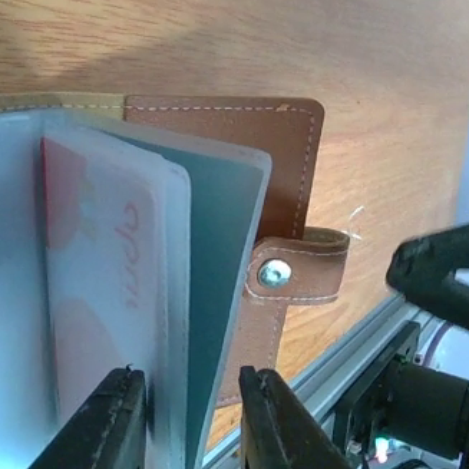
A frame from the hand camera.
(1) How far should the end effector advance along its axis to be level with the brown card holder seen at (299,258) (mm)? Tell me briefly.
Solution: 66 mm from the fingertips.
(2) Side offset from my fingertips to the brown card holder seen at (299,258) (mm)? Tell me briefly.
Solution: 29 mm right, approximately.
